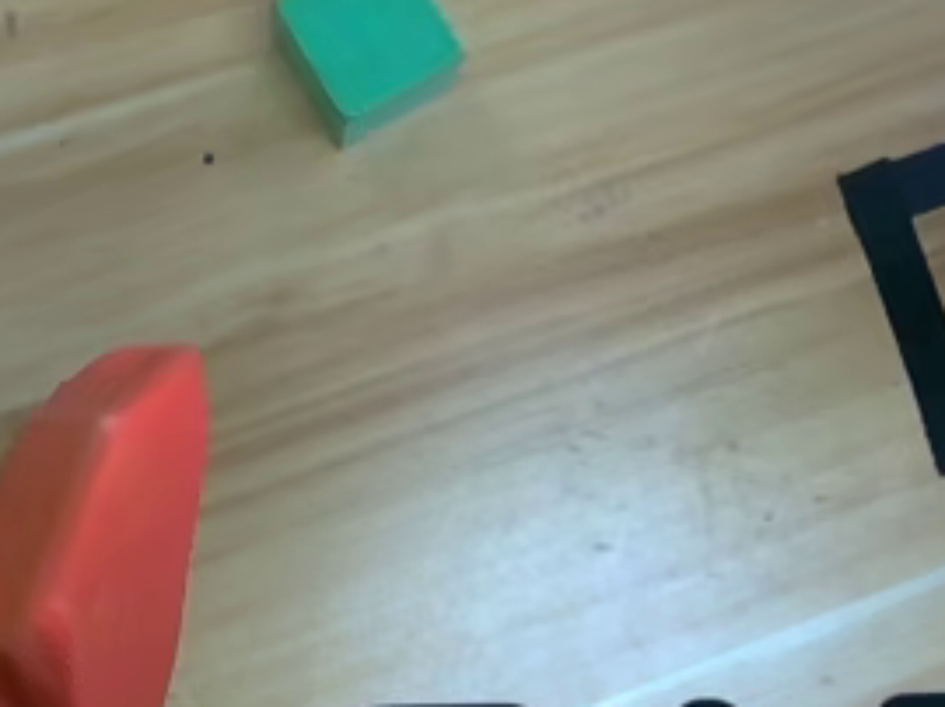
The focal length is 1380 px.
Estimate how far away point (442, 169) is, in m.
0.428
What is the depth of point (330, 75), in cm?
38.4
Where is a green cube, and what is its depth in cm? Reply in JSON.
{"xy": [369, 36], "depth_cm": 38.6}
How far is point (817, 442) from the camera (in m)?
0.440
